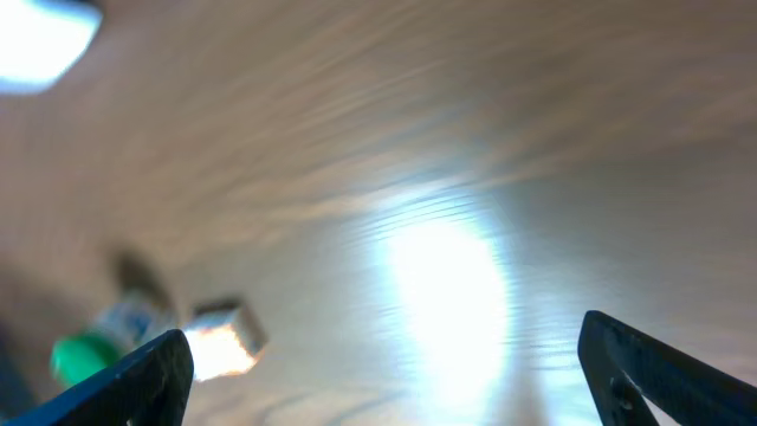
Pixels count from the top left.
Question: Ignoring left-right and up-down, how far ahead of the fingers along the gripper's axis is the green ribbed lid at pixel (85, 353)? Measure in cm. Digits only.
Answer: 18.2

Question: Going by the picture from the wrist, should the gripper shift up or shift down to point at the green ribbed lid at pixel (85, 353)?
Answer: down

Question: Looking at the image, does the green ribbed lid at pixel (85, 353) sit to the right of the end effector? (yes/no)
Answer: No

